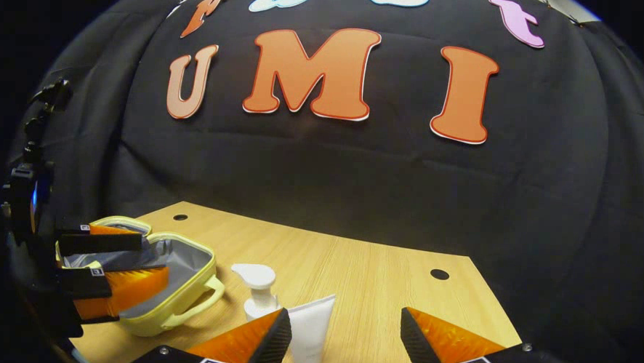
Q1. Give the depth of the small pale-yellow suitcase at [180, 297] relative to the camera.
A1. I'd estimate 28.8 cm.

Q2. please estimate depth for the black cloth wall at [348, 181]
A2. 63.3 cm.

Q3. How far away from the viewer does the wooden tabletop at [371, 283] sit?
A3. The wooden tabletop at [371, 283] sits about 46.4 cm away.

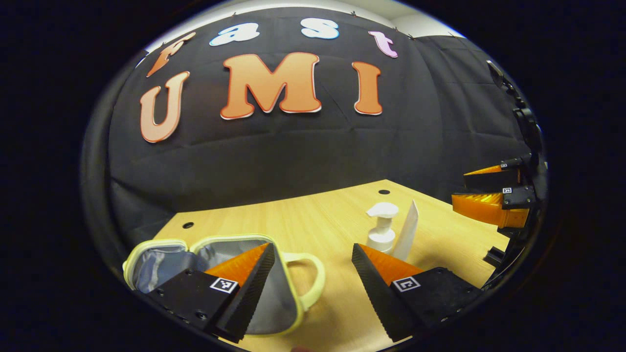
Q4. Give the depth of the pump bottle at [383, 227] relative to the camera.
A4. I'd estimate 21.1 cm.

Q5. please estimate depth for the point at [252, 157]
A5. 54.4 cm.

Q6. How far away from the viewer does the point at [257, 239] sit?
A6. The point at [257, 239] sits about 30.9 cm away.

